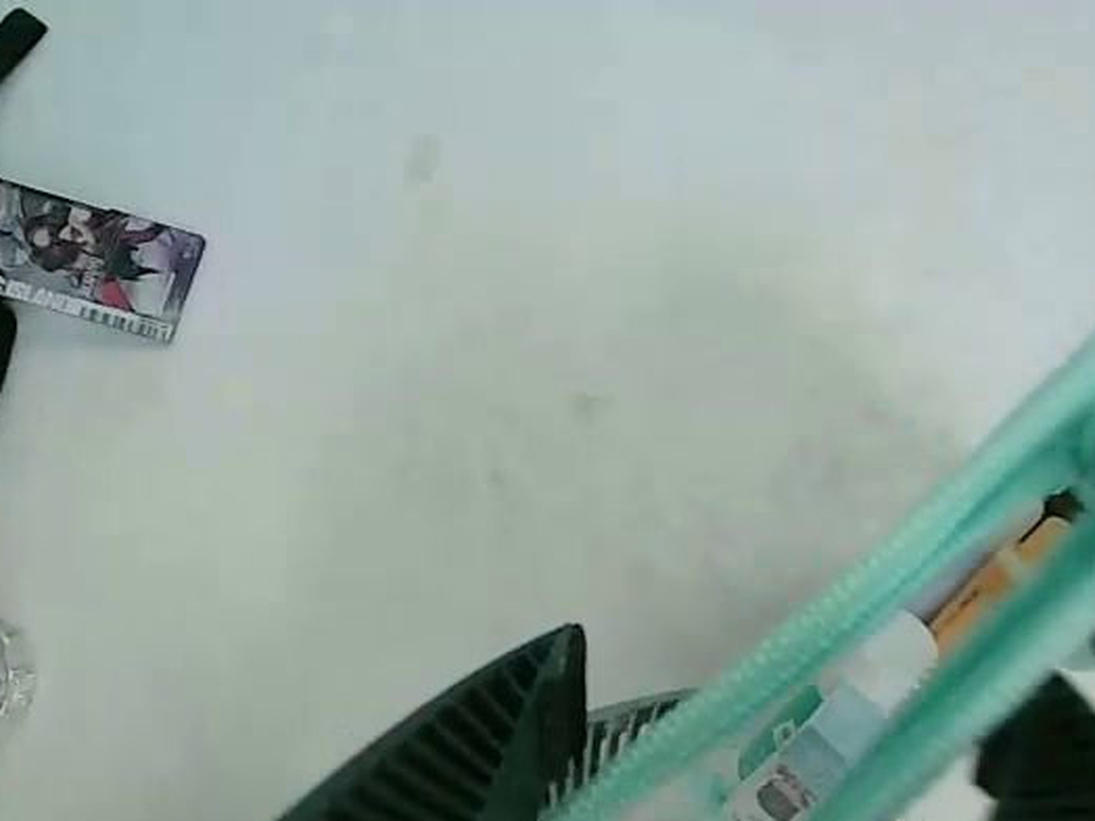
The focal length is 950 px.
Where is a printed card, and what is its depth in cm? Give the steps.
Pixel: (84, 255)
Edges: (56, 310), (87, 206)
Apparent size = √((87 − 56)² + (310 − 206)²) = 109 px
True size ≈ 3.9 cm
Distance from the camera = focal length × true size ÷ apparent size = 950 × 3.9 ÷ 109 = 34.0 cm
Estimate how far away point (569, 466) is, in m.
0.36
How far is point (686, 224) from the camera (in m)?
0.36
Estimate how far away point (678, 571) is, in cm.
33.5
